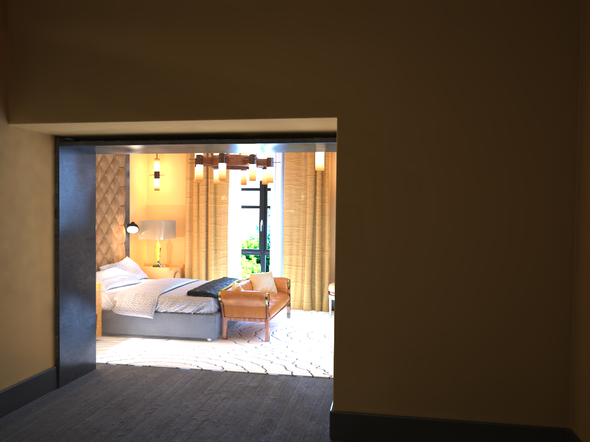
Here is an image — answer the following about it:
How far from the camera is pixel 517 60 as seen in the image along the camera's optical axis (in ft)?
10.7

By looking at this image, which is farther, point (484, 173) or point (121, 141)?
point (121, 141)

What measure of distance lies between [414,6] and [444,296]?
6.27 feet

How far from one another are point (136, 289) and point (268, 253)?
276cm

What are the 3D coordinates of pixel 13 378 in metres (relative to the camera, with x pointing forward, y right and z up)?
(3.96, -2.18, -1.14)

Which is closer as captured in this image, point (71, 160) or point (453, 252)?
point (453, 252)

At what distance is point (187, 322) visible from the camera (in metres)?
6.14

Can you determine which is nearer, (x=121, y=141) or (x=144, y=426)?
(x=144, y=426)

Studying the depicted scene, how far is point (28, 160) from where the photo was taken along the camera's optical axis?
4.08 metres

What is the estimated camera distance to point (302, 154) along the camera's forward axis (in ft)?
26.9

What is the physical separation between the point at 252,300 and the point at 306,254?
2.20 meters

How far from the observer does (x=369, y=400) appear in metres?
3.47

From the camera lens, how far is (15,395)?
3.96 m

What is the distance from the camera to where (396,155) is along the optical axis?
3389 mm

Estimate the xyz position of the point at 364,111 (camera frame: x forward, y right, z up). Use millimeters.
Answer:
(3416, 464, 802)

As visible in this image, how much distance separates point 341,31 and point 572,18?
1439mm

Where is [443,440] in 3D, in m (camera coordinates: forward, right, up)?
(3.37, 0.98, -1.38)

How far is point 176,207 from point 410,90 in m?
6.07

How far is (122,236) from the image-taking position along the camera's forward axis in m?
7.79

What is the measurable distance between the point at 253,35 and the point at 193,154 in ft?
16.9

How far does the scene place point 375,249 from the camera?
11.3ft

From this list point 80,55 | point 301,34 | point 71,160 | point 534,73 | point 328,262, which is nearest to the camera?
point 534,73

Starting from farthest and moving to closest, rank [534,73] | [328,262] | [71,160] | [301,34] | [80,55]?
1. [328,262]
2. [71,160]
3. [80,55]
4. [301,34]
5. [534,73]
